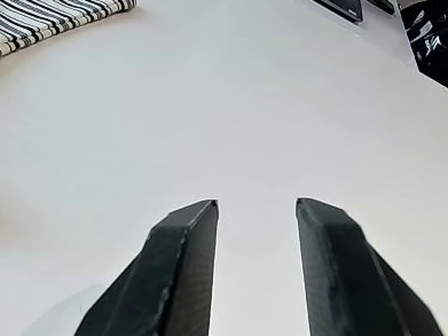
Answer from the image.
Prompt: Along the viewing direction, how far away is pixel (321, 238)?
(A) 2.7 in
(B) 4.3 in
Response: (A) 2.7 in

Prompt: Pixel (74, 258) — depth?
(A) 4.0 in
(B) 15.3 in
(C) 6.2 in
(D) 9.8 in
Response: (C) 6.2 in

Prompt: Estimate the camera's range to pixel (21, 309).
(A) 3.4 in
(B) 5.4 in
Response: (B) 5.4 in

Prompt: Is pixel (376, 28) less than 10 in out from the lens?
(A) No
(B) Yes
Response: (A) No

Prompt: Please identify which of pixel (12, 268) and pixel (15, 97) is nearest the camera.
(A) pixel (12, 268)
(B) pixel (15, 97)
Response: (A) pixel (12, 268)

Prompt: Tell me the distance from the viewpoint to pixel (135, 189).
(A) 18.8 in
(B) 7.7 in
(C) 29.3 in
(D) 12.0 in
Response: (B) 7.7 in

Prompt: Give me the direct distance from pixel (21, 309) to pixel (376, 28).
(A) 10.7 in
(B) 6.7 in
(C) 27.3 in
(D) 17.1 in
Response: (C) 27.3 in

